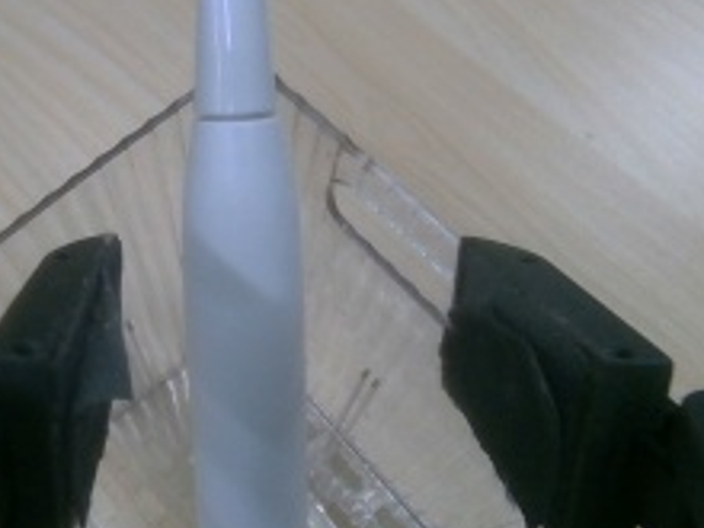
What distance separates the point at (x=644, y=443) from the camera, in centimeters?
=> That's 7.8 cm.
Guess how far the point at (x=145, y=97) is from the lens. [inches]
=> Looks like 10.7 in.
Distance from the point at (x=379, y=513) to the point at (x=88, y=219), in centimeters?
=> That's roughly 12.8 cm.
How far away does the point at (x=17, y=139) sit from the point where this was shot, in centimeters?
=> About 25.4 cm.
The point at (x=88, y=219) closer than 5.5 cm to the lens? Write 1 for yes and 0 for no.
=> 0
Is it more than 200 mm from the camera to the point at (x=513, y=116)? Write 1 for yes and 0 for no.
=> 1
